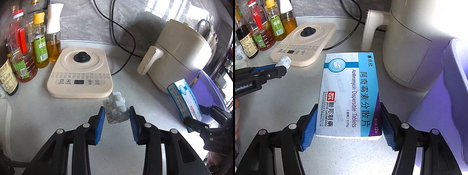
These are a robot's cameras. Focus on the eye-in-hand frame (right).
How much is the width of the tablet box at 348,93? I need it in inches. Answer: approximately 2.4 inches
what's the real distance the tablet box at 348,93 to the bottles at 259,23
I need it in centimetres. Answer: approximately 41.1 centimetres
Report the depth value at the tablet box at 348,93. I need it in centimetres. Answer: approximately 11.4 centimetres
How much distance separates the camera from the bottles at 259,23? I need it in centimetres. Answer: approximately 27.1 centimetres
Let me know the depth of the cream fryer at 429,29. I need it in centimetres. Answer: approximately 12.2 centimetres
